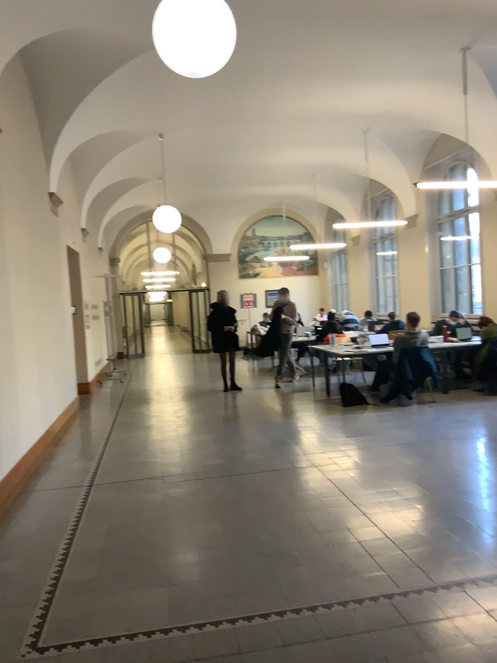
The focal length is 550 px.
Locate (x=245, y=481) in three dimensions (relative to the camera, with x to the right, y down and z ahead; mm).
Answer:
(-12, 1329, 4652)

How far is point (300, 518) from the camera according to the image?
3.84 metres

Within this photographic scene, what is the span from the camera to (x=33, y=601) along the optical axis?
115 inches

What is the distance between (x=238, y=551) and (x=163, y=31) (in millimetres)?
3083

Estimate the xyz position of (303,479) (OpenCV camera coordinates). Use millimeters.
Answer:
(467, 1302, 4633)

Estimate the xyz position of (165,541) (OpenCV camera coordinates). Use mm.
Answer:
(-531, 1409, 3578)

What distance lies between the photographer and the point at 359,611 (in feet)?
8.77

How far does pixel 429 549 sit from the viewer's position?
3.28 metres

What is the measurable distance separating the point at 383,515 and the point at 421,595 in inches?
40.3

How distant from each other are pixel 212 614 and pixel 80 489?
2290mm

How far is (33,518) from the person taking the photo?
4.08m

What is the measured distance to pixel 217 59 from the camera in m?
3.33

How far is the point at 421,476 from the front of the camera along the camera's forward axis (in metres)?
4.50

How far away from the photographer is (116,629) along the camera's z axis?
264 centimetres

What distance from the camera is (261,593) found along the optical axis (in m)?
2.88
